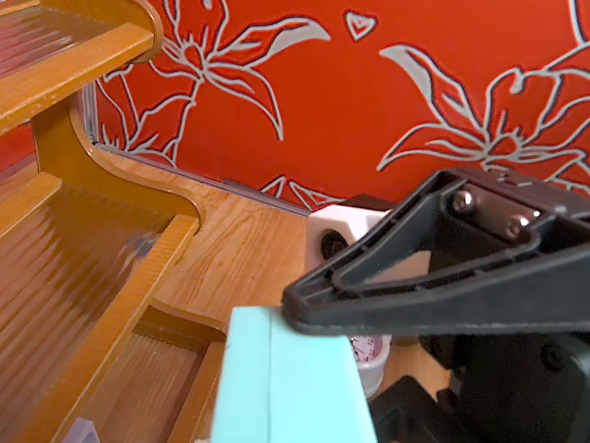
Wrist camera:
Of point (86,372) and point (175,136), nearest the camera position is point (86,372).
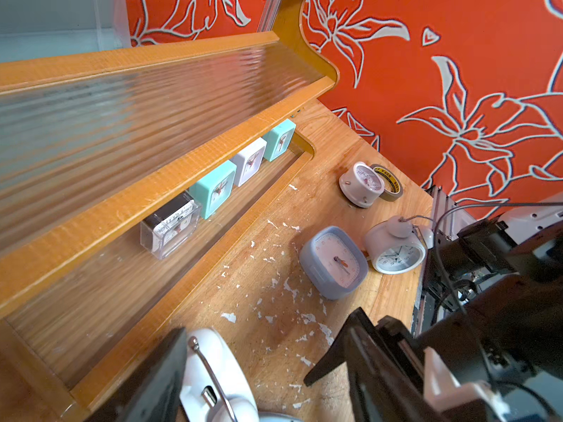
Of point (235,234) and point (122,186), nearest the camera position is point (122,186).
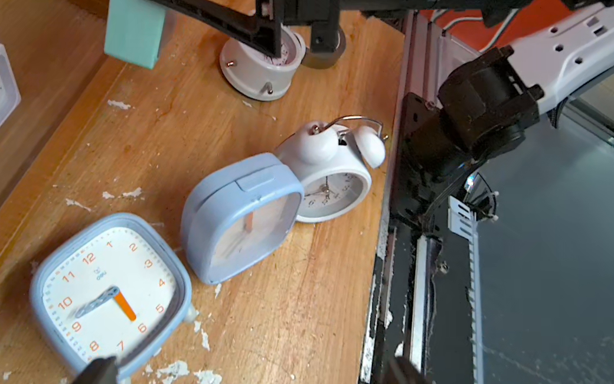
Of point (271,124) and point (472,225), nearest the camera position is point (271,124).
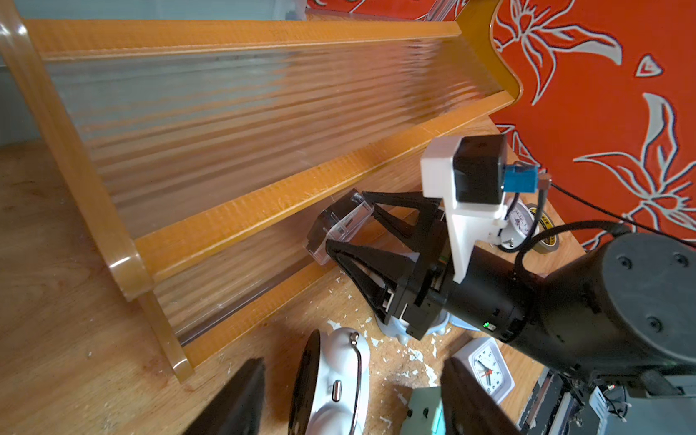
Of point (225,23) and point (72,262), nearest the camera position is point (225,23).
